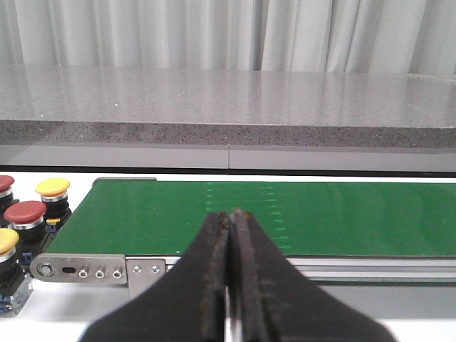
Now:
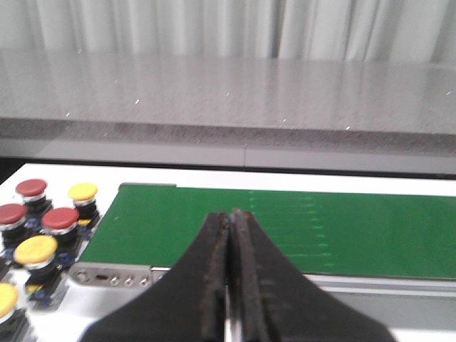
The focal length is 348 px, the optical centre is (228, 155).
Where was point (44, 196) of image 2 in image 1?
[10, 193]
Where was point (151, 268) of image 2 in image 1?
[125, 257]
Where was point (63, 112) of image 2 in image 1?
[36, 114]
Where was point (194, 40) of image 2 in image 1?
[176, 53]
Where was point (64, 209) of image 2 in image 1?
[30, 202]
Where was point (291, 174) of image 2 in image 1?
[278, 175]
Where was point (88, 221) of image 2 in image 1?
[58, 219]
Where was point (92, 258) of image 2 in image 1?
[59, 248]
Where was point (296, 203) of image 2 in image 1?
[284, 193]
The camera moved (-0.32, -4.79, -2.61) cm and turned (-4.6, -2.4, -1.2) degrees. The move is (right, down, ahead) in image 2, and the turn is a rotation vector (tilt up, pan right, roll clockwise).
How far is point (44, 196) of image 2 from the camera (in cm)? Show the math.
Same point in image 1: (10, 193)
Lens distortion: small
With the camera's turn undone = (10, 193) rotated by (4.6, 2.4, 1.2) degrees = (30, 160)
Parallax in y = 160 - 196 = -36 px
Pixels from centre = 160 - 155 = 5 px
Depth = (focal length × move down - pixels from centre × move ahead) / parallax = (348 × (-4.79) - 5 × (-2.61)) / (-36) = (-1666.92 - (-13.05)) / (-36) = -1653.87 / (-36) = 45.9 cm
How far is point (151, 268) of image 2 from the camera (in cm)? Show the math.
Same point in image 1: (125, 257)
Lens distortion: small
With the camera's turn undone = (125, 257) rotated by (4.6, 2.4, 1.2) degrees = (141, 224)
Parallax in y = 224 - 268 = -44 px
Pixels from centre = 224 - 155 = 69 px
Depth = (focal length × move down - pixels from centre × move ahead) / parallax = (348 × (-4.79) - 69 × (-2.61)) / (-44) = (-1666.92 - (-180.09)) / (-44) = -1486.83 / (-44) = 33.8 cm
